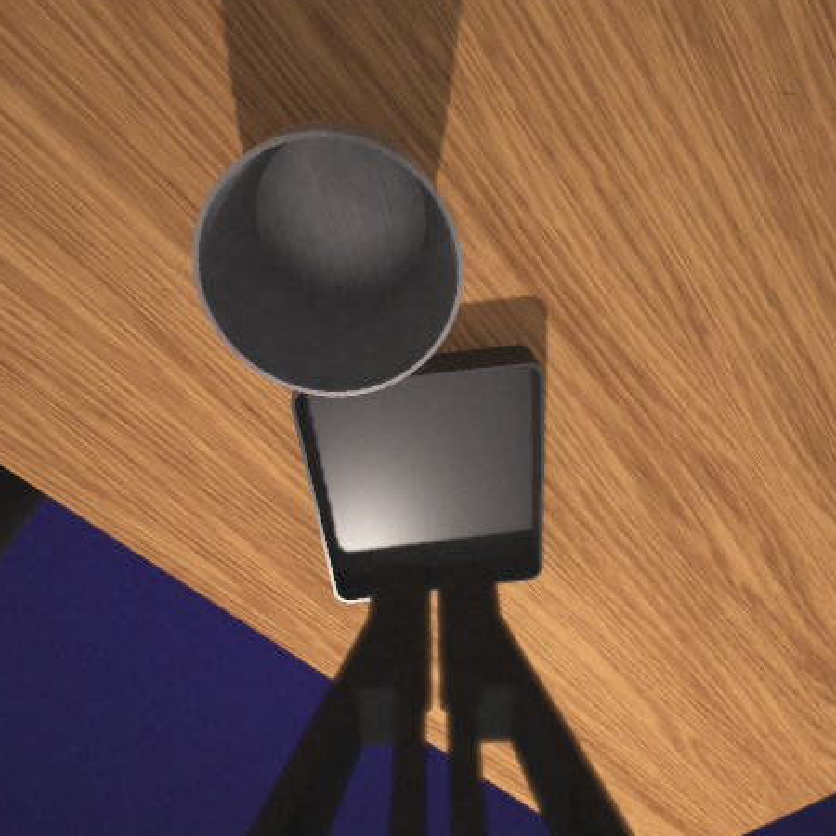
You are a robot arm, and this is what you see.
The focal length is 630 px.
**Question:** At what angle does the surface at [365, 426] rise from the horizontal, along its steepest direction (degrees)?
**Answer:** 0°

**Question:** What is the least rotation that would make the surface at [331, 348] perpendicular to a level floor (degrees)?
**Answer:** 2°

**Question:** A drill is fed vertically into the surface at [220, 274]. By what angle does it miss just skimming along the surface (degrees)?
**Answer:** 1°

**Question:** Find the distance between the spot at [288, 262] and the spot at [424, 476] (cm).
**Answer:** 13.0 centimetres

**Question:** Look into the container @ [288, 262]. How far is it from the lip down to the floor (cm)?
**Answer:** 8.1 centimetres

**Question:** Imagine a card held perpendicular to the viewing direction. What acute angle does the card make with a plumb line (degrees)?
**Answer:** 60°

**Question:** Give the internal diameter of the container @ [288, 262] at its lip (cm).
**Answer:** 7.8 centimetres

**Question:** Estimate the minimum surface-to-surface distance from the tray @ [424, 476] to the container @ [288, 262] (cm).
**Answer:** 2.9 centimetres

